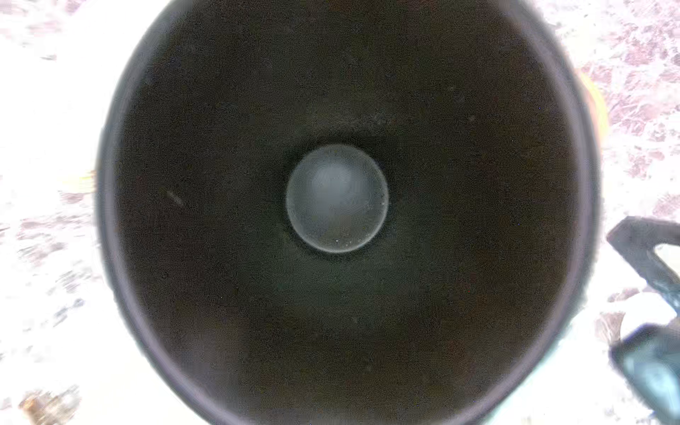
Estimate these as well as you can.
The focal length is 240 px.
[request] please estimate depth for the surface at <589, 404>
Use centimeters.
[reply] 25.5 centimeters
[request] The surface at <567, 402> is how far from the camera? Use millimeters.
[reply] 254 millimeters
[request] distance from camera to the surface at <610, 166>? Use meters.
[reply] 0.268 meters
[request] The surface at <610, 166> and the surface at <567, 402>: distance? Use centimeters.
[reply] 24.5 centimeters
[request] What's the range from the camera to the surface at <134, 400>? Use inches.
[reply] 9.3 inches
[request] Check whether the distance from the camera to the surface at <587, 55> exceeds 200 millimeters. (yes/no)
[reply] yes
